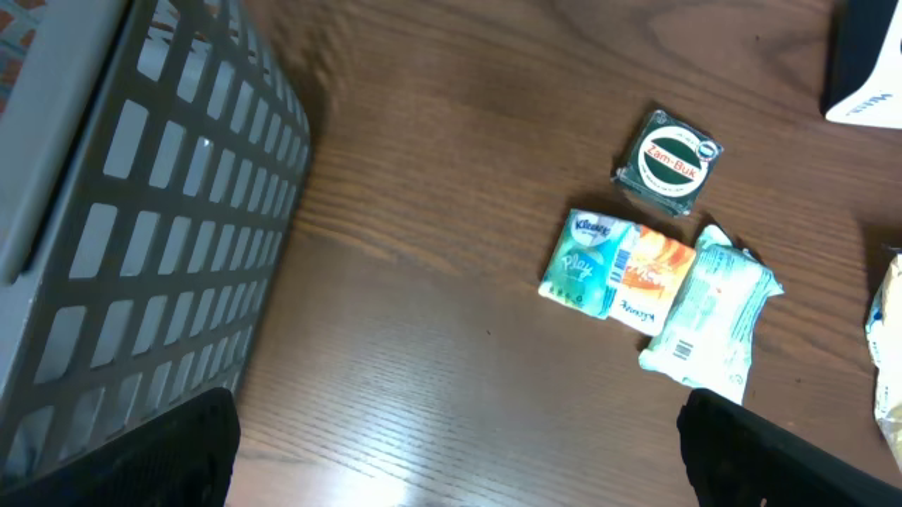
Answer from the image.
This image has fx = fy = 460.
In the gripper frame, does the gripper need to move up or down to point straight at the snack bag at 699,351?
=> down
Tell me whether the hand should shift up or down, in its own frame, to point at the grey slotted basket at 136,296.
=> down
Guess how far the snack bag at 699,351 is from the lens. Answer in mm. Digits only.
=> 347
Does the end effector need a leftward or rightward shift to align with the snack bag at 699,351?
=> right
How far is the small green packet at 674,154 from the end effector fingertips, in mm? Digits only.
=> 334
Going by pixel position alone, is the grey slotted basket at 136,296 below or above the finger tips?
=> above
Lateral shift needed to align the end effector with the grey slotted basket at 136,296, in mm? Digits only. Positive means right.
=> -132
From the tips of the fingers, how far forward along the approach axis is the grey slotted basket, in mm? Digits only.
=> 91
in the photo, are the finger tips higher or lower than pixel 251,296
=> lower
